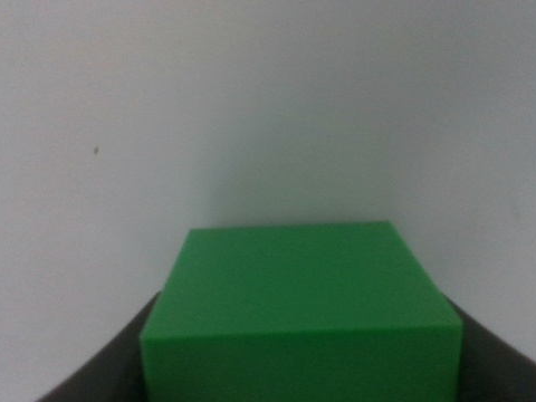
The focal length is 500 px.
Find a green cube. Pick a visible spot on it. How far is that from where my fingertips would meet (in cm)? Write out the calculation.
Where the fingertips would meet: pixel (297, 333), depth ≈ 11.9 cm
Green cube: pixel (302, 314), depth ≈ 9.0 cm
Ahead = object depth − fingertip depth = 9.0 − 11.9 = -2.9 cm
Right of the fingertips ≈ 0.0 cm
Down from the fingertips ≈ -1.1 cm
Distance = √(ahead² + right² + down²) = √((-2.9)² + 0.0² + (-1.1)²) = 3.1 cm
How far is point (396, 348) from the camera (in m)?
0.087
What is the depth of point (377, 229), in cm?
13.5
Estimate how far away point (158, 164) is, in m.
0.130
